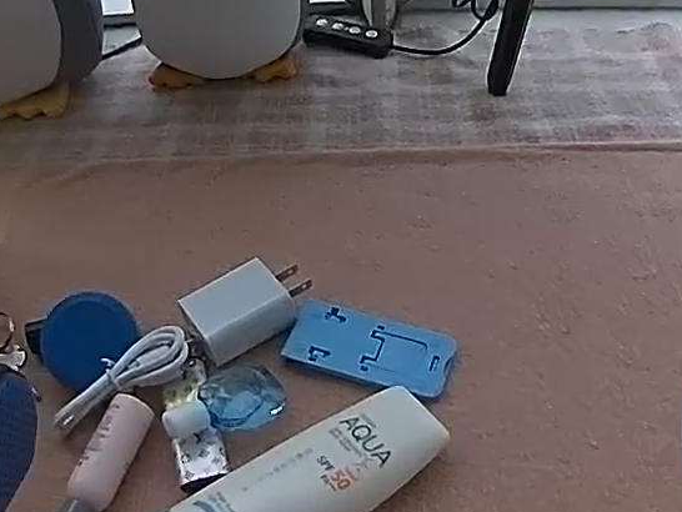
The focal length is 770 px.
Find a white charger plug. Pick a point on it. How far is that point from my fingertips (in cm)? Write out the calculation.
Where the fingertips would meet: pixel (365, 360), depth ≈ 12.9 cm
White charger plug: pixel (240, 309), depth ≈ 35.4 cm
Forward = object depth - fingertip depth = 35.4 - 12.9 = 22.5 cm
Right of the fingertips ≈ -5.7 cm
Down from the fingertips ≈ 3.9 cm
Straight-line distance = sqrt(forward^2 + right^2 + down^2) = sqrt(22.5^2 + (-5.7)^2 + 3.9^2) = 23.5 cm
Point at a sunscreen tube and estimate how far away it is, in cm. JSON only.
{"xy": [316, 483], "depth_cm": 27.9}
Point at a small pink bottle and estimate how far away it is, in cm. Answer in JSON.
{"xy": [108, 456], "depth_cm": 29.8}
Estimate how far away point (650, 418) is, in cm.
31.8
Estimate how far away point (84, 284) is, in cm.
39.9
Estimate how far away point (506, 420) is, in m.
0.325
